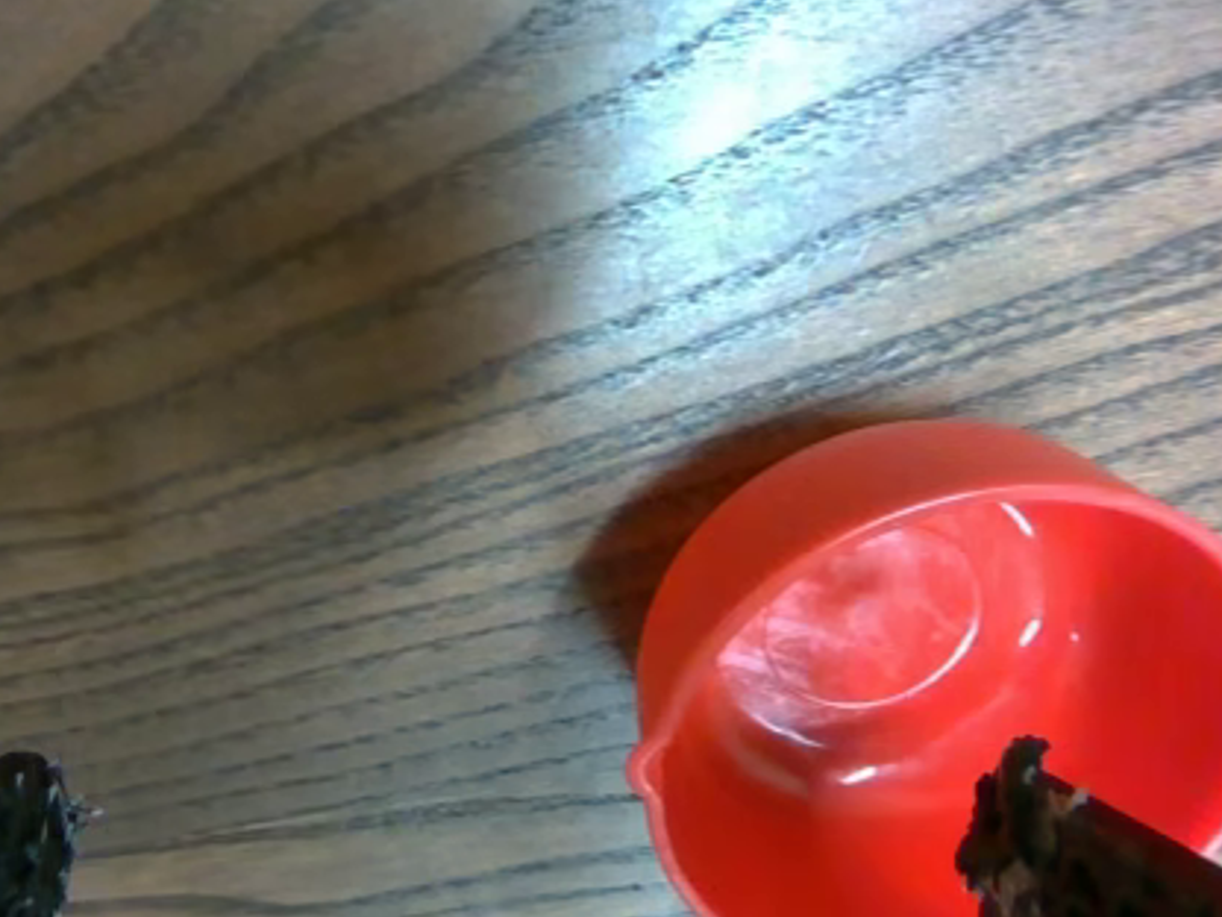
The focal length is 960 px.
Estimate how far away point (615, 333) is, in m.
0.113
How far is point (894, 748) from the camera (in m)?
0.126
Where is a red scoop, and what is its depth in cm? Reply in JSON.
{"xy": [959, 689], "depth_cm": 12.4}
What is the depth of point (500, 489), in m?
0.118
